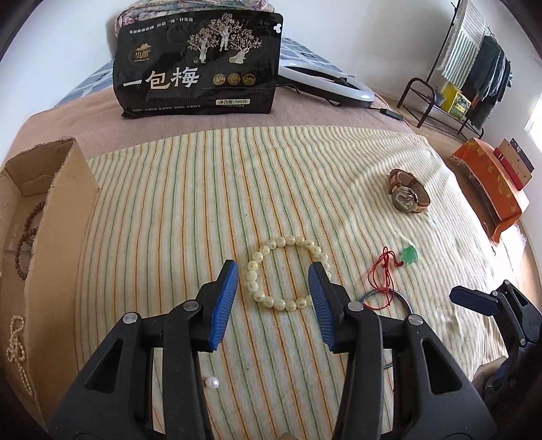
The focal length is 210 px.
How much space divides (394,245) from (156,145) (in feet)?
0.891

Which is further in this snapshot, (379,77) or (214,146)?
(379,77)

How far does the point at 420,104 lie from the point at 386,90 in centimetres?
46.8

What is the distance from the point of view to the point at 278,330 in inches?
4.80

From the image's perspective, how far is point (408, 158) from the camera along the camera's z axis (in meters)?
0.274

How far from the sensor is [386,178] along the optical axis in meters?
0.231

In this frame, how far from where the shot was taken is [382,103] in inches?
17.57

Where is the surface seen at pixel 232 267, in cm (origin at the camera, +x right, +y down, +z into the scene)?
(-2.1, 2.9, 10.9)

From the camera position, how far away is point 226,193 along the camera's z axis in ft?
0.587

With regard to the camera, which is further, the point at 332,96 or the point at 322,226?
the point at 332,96

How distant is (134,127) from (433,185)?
1.464 ft

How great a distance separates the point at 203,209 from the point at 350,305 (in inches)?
5.21

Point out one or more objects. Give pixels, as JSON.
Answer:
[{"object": "cream beaded bracelet", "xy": [286, 274]}]

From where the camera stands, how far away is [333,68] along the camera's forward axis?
0.637 meters

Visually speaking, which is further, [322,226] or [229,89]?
[229,89]

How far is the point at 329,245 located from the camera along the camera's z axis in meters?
0.165

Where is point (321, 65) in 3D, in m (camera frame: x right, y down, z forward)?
(0.193, -0.561, 0.630)

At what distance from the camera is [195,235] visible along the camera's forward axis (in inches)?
5.95
